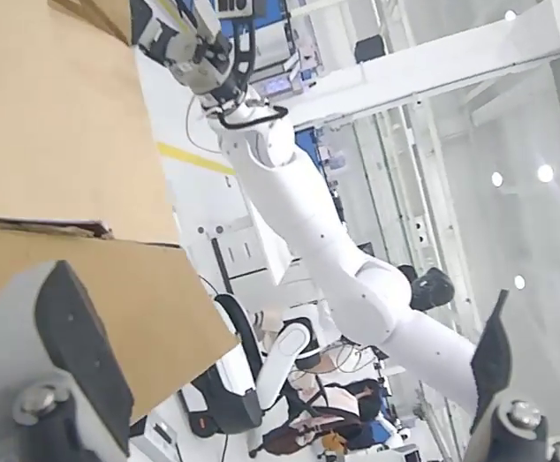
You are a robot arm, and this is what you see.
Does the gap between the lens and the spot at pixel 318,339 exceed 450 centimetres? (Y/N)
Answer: N
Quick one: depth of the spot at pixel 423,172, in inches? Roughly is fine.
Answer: ~260 inches
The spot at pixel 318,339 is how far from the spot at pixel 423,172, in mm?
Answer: ~4990 millimetres
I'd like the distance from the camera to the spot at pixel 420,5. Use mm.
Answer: ~5819 millimetres
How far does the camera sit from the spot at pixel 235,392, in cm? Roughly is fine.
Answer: ~192 centimetres
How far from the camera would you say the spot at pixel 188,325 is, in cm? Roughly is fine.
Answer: ~36 centimetres
